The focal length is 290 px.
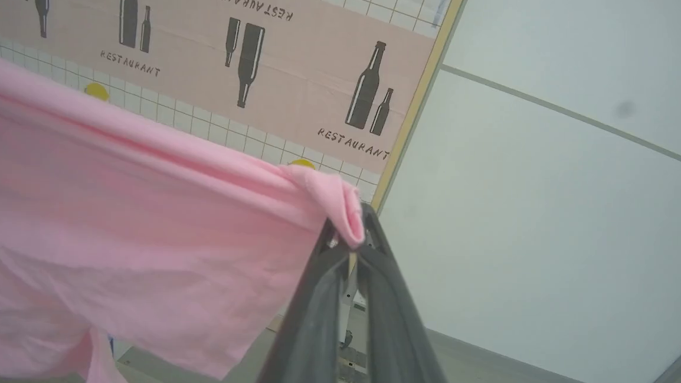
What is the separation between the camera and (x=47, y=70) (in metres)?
0.668

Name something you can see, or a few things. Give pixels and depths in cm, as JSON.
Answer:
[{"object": "plain pale wall", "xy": [555, 207], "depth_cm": 86.7}]

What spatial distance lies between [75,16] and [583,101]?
127.2 centimetres

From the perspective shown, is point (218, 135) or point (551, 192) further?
point (551, 192)

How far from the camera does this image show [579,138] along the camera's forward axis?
788 mm

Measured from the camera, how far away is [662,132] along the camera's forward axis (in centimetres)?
76.4

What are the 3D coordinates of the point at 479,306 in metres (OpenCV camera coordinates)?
(0.489, 0.404, 1.022)

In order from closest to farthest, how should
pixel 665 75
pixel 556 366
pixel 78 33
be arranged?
pixel 78 33 < pixel 665 75 < pixel 556 366

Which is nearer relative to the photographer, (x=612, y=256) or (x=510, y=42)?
(x=510, y=42)

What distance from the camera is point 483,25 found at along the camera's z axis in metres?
0.708

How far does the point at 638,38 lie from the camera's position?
68.5cm

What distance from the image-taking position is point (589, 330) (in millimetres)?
1036

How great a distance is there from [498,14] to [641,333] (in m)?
1.252

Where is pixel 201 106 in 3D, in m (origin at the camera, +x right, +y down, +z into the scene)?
(-0.326, -0.200, 0.676)

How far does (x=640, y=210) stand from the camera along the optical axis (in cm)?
85.2

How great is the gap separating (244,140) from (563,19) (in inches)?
33.33

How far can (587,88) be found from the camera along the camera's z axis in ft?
2.435

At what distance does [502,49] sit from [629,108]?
39.8 centimetres
